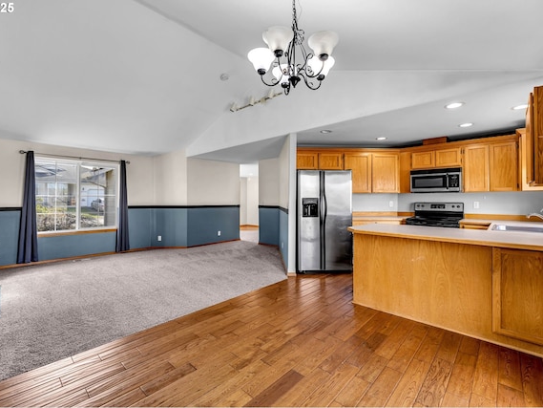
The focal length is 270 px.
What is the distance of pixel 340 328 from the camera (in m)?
2.43

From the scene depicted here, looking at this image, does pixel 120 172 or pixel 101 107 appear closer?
pixel 101 107

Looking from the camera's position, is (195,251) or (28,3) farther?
(195,251)

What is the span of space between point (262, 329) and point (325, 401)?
37.8 inches

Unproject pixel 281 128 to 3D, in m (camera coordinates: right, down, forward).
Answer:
(0.17, -1.23, 4.35)

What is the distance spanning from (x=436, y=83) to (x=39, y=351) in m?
4.31

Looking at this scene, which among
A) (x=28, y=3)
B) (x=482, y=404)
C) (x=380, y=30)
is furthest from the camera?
(x=28, y=3)

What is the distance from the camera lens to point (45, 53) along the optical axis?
3.12 meters

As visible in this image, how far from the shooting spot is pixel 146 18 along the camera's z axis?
301 centimetres

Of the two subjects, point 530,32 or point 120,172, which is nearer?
point 530,32

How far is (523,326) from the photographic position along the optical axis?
2049mm

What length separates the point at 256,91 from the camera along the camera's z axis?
15.4 ft

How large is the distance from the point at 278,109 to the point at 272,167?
2.75 meters

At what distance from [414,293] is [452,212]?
2.71 metres

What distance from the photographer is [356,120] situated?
352 cm

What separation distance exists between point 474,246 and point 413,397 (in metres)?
1.40

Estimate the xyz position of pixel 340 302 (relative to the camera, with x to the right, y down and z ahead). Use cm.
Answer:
(78, 112, 304)

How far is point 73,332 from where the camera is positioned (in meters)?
2.42

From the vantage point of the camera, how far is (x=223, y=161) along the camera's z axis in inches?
284

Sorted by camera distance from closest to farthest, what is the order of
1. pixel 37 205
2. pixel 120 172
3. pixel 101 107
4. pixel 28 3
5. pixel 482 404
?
pixel 482 404 < pixel 28 3 < pixel 101 107 < pixel 37 205 < pixel 120 172

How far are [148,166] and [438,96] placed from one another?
246 inches

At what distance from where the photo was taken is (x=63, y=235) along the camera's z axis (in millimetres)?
5353

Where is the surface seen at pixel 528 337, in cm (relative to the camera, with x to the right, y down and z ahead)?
(197, 103, 203)
